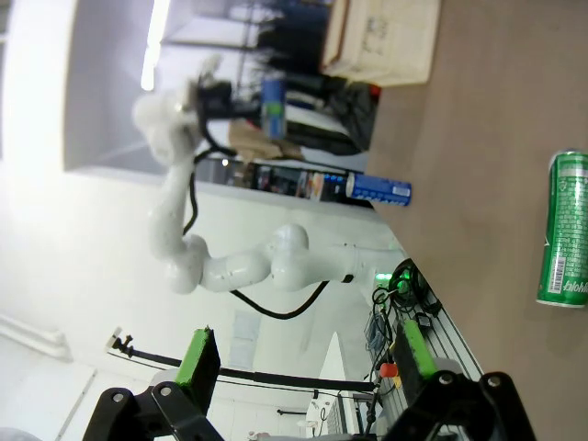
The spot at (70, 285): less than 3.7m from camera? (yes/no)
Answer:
yes
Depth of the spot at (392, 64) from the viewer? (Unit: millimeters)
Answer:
621mm
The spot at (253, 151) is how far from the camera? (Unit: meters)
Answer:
1.658m
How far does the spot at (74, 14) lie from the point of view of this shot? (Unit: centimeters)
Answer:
139.3cm
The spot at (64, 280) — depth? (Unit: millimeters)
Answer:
1817mm
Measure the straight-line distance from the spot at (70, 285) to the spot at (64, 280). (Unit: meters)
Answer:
0.050m
